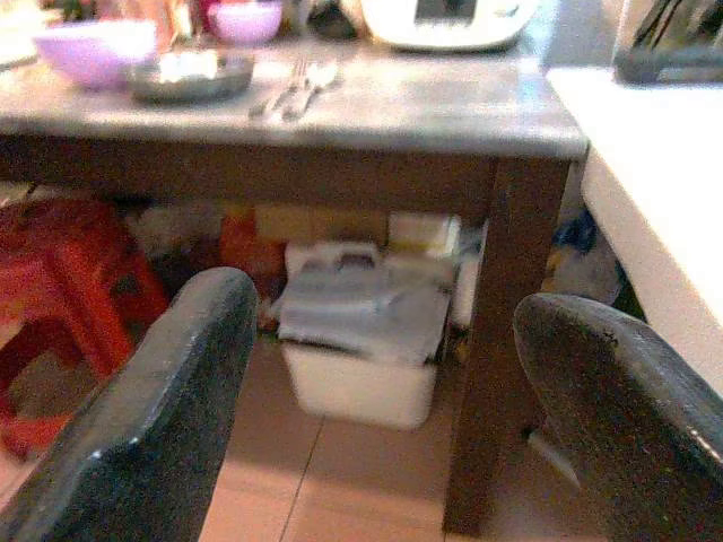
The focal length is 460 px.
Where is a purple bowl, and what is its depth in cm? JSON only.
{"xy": [250, 23], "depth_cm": 83.1}
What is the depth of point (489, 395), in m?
0.569
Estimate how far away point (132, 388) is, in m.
0.061
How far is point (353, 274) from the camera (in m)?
0.969
